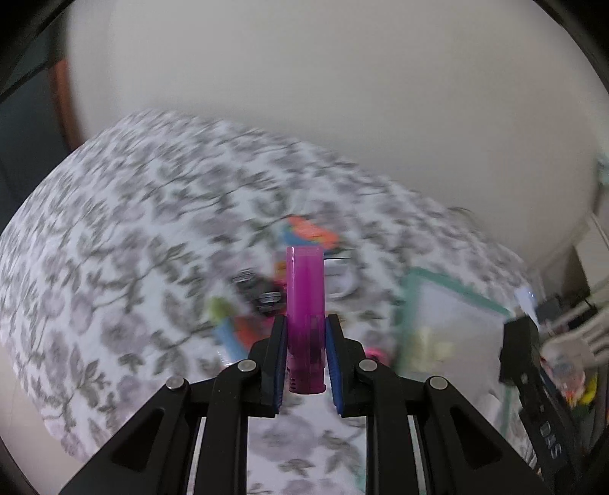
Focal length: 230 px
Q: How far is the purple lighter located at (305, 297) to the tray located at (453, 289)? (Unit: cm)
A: Approximately 29.6 centimetres
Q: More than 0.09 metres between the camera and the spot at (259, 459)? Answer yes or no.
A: Yes
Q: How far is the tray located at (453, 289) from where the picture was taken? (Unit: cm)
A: Approximately 30.3 centimetres
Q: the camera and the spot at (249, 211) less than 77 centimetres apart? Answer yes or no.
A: Yes
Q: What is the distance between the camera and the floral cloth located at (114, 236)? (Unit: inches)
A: Approximately 10.3 inches
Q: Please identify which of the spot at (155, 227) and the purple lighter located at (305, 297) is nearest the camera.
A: The purple lighter located at (305, 297)
